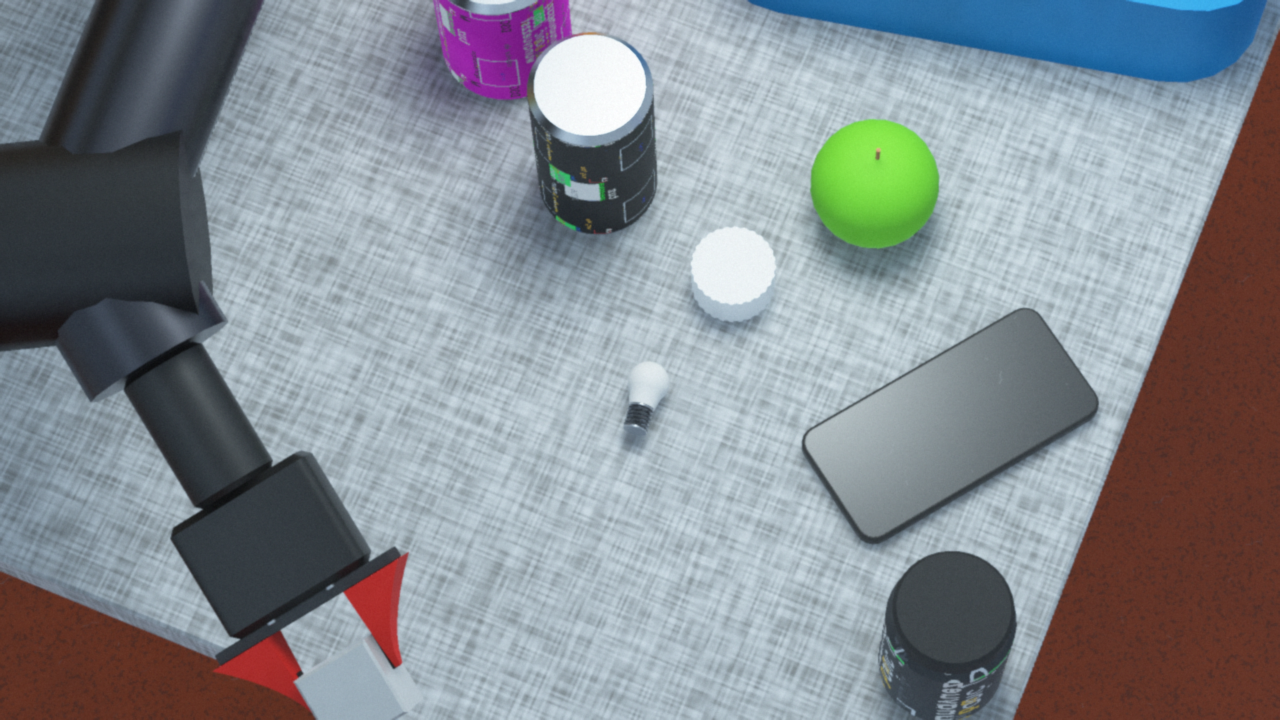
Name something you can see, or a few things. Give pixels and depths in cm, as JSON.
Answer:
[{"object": "cube", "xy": [358, 685], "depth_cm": 145.2}, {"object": "bulb", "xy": [644, 395], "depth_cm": 162.0}]

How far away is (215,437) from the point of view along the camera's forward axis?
145.2 centimetres

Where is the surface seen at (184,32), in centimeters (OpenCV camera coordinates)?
(-22.0, -15.8, 145.9)

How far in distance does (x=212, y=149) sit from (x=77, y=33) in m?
0.11

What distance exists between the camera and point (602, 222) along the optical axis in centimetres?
165.7

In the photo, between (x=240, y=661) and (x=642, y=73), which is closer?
(x=240, y=661)

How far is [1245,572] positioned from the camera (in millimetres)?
2562

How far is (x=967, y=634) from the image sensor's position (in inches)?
58.36

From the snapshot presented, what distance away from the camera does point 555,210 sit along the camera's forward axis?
1.66 m

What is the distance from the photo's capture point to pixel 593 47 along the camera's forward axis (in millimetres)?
1582

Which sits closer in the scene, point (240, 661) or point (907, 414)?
point (240, 661)

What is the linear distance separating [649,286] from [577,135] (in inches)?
5.15

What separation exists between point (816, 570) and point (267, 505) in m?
0.31

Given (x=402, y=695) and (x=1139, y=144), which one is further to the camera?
(x=1139, y=144)

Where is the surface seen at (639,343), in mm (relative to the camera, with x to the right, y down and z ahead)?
(0, -9, 1652)

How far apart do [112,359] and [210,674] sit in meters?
1.15

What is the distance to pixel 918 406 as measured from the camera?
5.334 feet

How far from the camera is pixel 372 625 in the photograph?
1.46m
